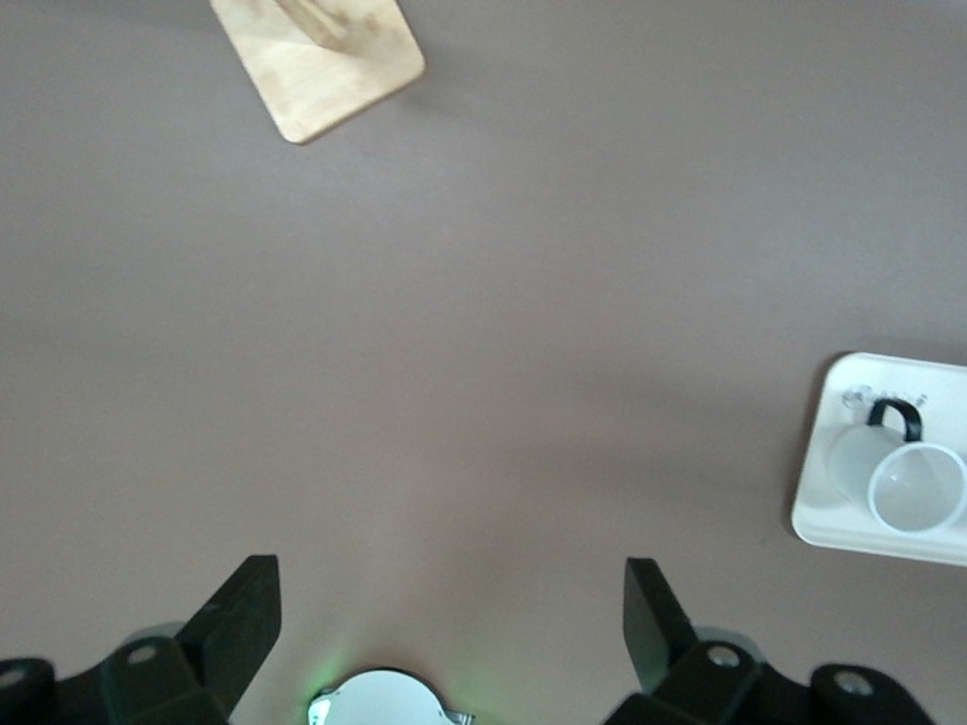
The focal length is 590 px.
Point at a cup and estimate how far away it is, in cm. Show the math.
Location: (914, 487)
Endpoints: (865, 509), (933, 444)
Size in pixels = √((933 − 865)² + (509 − 444)²) = 94 px
Physical size ≈ 8.9 cm
Distance = focal length × physical size / size in pixels = 590 × 8.9 / 94 = 55.9 cm
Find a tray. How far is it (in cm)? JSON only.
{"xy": [834, 517], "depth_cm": 65.5}
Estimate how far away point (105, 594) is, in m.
0.697
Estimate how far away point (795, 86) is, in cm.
57.6
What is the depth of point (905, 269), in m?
0.606
